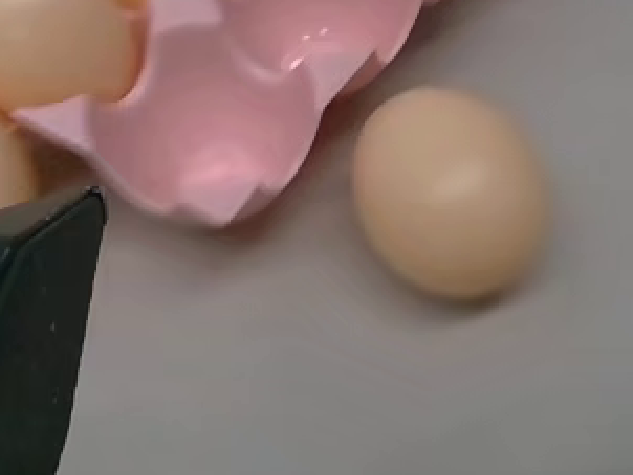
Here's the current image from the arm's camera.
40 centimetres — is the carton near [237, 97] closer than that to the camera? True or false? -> True.
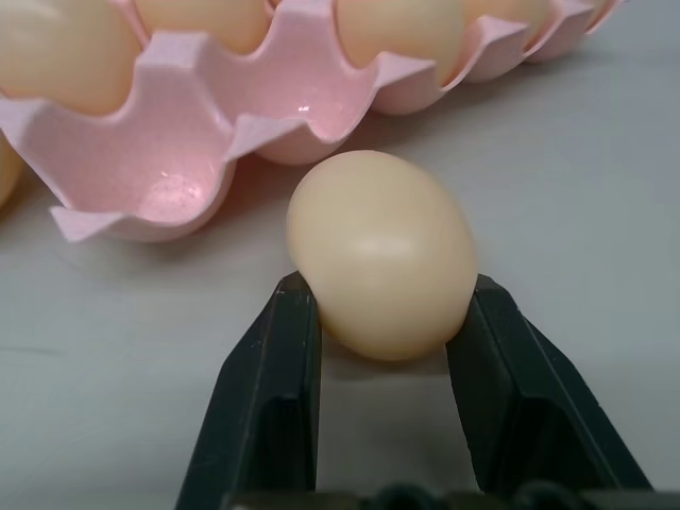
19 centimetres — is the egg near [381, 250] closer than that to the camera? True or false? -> True.
